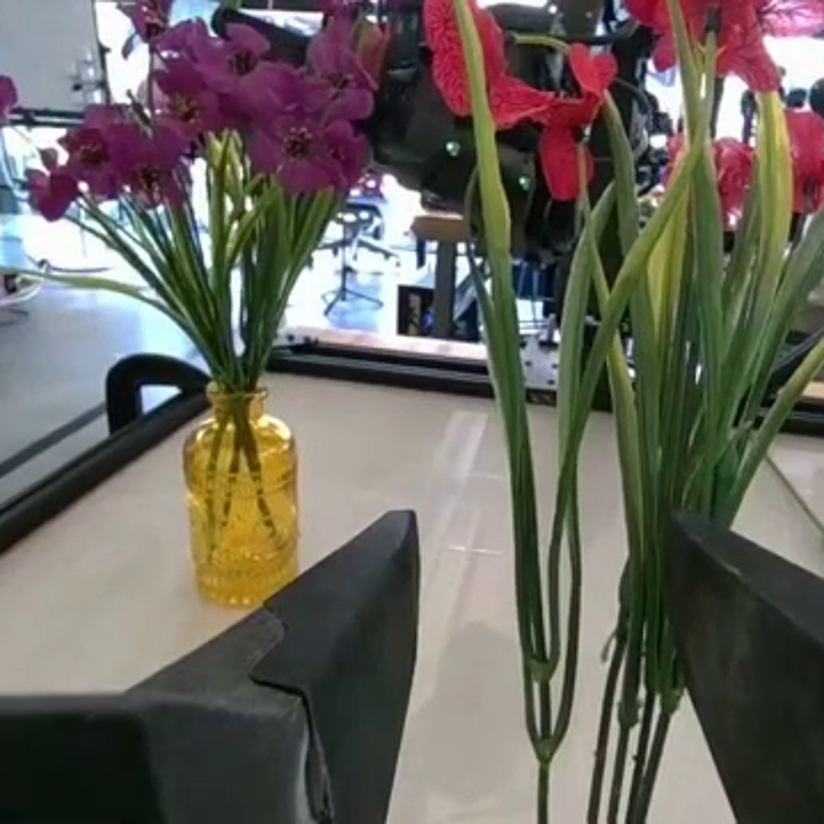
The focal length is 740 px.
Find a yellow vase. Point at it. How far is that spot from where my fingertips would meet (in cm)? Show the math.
Where the fingertips would meet: at (540, 548), depth ~ 11.0 cm
Yellow vase: at (239, 490), depth ~ 42.0 cm
Forward = object depth - fingertip depth = 42.0 - 11.0 = 31.0 cm
Right of the fingertips ~ -14.2 cm
Down from the fingertips ~ 2.2 cm
Distance = sqrt(forward**2 + right**2 + down**2) = sqrt(31.0**2 + (-14.2)**2 + 2.2**2) = 34.2 cm
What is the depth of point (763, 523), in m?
0.570
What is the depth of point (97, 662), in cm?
38.7
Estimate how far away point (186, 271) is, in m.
0.345
